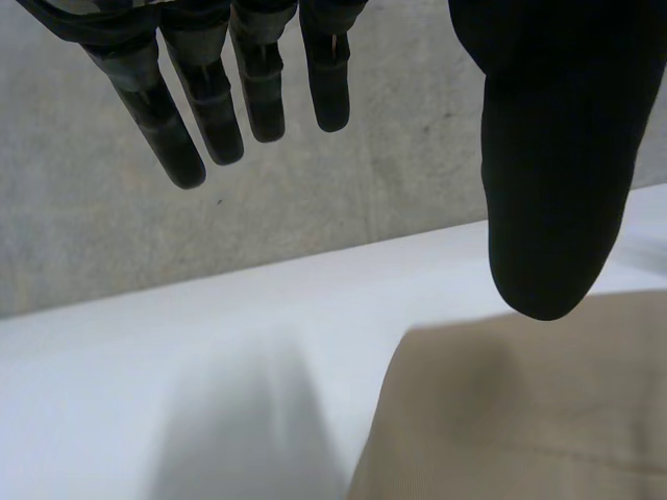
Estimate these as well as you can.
### From the camera's point of view, which is nearer: pixel column 458, row 191 or pixel column 184, row 321?
A) pixel column 184, row 321
B) pixel column 458, row 191
A

### From the camera's point of view, which is nearer: pixel column 166, row 369 or pixel column 194, row 326?
A) pixel column 194, row 326
B) pixel column 166, row 369
B

### From the camera's point of view, which is nearer: pixel column 10, row 344 or pixel column 330, row 373?
A) pixel column 330, row 373
B) pixel column 10, row 344
A

### Depth to pixel column 163, row 224, please.
A) 0.247m
B) 1.196m
C) 0.544m
D) 2.630m
C

